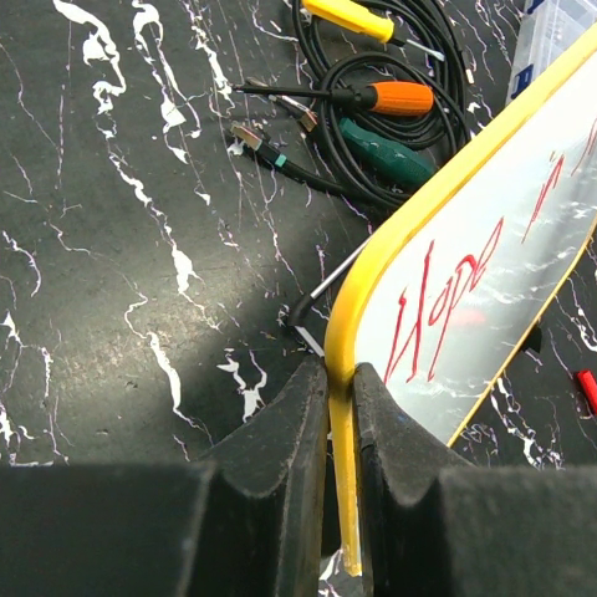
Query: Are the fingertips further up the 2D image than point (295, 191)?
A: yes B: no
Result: B: no
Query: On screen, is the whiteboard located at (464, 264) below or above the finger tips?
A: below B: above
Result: B: above
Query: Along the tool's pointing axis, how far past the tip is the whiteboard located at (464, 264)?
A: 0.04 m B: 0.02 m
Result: A: 0.04 m
